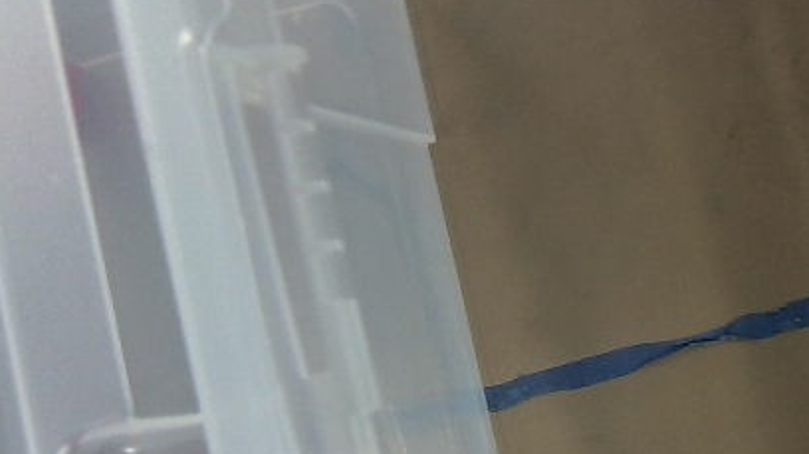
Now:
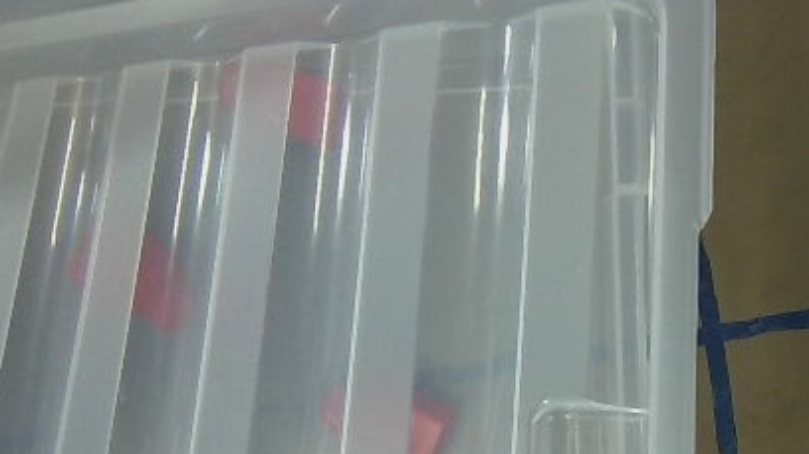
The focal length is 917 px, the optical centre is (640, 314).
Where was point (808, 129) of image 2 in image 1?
[546, 101]
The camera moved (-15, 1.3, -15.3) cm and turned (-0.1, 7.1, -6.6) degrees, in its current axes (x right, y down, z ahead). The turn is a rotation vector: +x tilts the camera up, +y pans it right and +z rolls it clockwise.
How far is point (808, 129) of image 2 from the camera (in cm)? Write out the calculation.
In image 1: (546, 101)
Lens distortion: small
Corrected for the turn = (546, 101) rotated by (0.1, -7.1, 6.6) degrees = (455, 79)
Disparity in x = 455 − 808 = -353 px
Pixels from centre = 455 − 640 = -185 px
Depth = (focal length × move right − pixels from centre × move ahead) ÷ disparity = (917 × (-15) − (-185) × (-15.3)) ÷ (-353) = (-13755 − 2830.5) ÷ (-353) = -16585.5 ÷ (-353) = 47.0 cm
